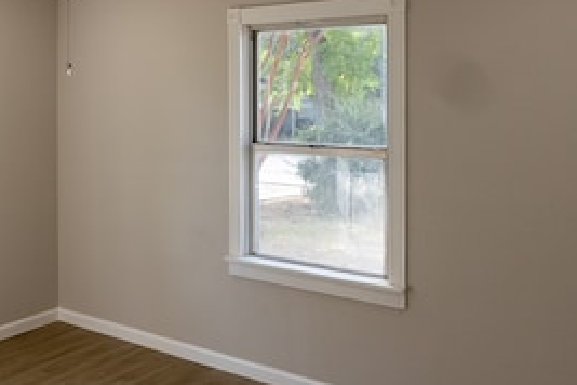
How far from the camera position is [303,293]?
401 cm

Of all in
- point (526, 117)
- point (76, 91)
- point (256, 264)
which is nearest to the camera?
point (526, 117)

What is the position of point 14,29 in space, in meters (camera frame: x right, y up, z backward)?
(-1.86, 1.10, -4.68)

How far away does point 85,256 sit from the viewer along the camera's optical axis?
5038 mm

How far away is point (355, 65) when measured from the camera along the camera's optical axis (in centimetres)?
382

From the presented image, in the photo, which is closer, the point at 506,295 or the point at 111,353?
the point at 506,295

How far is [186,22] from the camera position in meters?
4.33

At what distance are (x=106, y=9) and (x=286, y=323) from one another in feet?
7.86

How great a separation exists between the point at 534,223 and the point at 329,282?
1.13 meters

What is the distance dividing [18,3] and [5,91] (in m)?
0.61

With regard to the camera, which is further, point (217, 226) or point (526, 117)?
point (217, 226)

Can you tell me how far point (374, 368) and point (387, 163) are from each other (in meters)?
1.09

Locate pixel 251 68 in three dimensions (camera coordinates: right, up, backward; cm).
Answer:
(-22, 74, -418)

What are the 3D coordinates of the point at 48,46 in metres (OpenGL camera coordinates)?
(-1.71, 1.03, -4.93)

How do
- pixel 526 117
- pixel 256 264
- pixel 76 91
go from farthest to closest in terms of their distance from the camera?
pixel 76 91 → pixel 256 264 → pixel 526 117

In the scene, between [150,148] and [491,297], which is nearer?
[491,297]

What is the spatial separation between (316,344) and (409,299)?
2.13 ft

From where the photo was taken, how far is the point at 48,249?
512cm

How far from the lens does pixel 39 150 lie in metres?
4.97

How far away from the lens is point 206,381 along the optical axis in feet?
13.8

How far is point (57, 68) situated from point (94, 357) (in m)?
2.06

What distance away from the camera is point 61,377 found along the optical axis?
420 centimetres

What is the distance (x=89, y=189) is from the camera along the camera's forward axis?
16.3 ft
